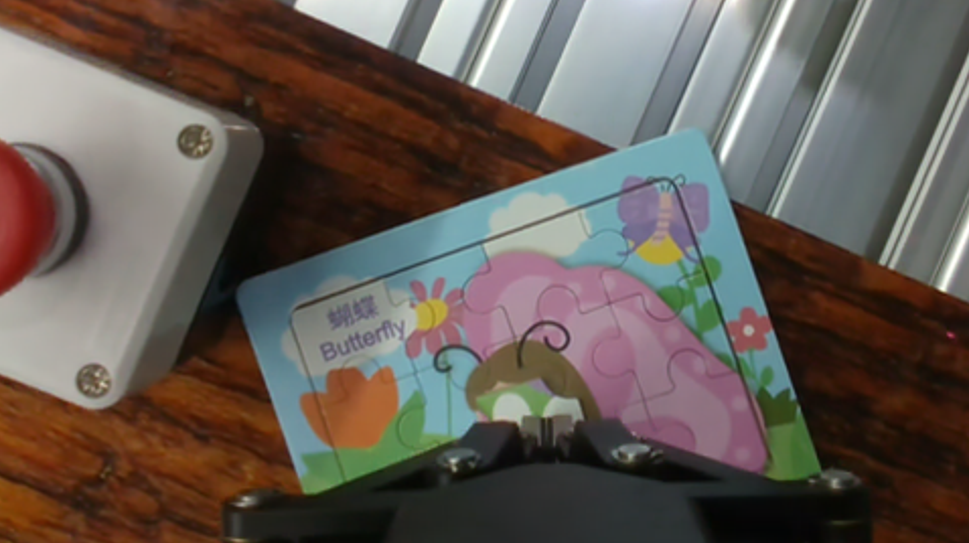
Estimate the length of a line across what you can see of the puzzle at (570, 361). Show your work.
Physical size ≈ 14.7 cm
Edges: (292, 454), (761, 298)
Apparent size = √((761 - 292)² + (454 - 298)²) = 494 px
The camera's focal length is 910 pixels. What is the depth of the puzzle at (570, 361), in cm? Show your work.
Depth = focal length · physical size / apparent size = 910 · 14.7 / 494 = 27.1 cm
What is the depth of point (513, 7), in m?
0.281
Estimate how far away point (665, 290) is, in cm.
27.6
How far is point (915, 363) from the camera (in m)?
0.285
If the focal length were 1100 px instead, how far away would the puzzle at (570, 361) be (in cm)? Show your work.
Depth = focal length · physical size / apparent size = 1100 · 14.7 / 494 = 32.7 cm
